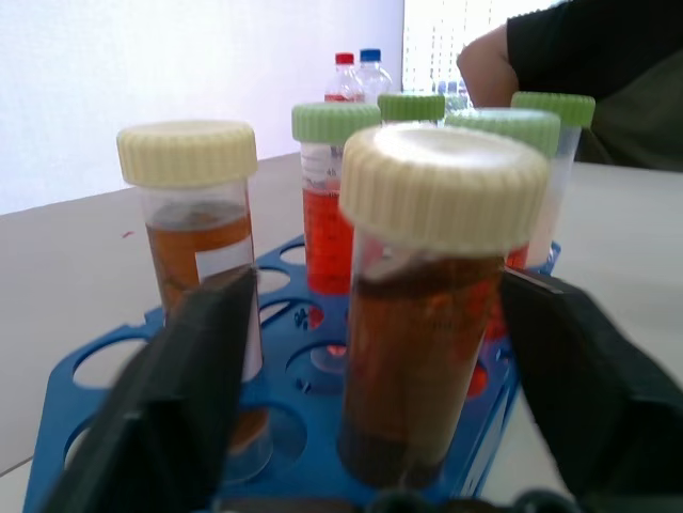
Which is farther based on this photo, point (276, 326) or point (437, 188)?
point (276, 326)

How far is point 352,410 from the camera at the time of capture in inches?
4.14

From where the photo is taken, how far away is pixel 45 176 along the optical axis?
0.58 meters

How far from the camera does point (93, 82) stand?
1.944 feet

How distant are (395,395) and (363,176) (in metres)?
0.05

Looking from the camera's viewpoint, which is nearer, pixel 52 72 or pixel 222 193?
pixel 222 193

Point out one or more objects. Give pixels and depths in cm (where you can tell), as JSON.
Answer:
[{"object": "pale yellow cap", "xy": [443, 192], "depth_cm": 6.9}, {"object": "person", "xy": [576, 63]}]

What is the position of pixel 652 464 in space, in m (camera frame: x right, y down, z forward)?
(0.047, 0.031, 0.062)

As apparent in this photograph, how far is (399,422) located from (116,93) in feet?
2.27

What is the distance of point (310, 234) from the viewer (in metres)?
0.19

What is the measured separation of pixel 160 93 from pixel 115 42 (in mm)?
94

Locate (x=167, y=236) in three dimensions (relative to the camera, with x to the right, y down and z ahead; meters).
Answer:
(-0.048, -0.006, 0.114)

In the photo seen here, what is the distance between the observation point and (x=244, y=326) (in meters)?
0.10

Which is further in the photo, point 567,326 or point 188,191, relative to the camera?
point 188,191

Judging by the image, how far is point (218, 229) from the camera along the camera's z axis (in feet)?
0.37

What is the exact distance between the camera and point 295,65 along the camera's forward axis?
87.6 cm

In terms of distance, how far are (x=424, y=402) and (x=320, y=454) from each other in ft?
0.12

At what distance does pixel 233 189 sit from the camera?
0.11 m
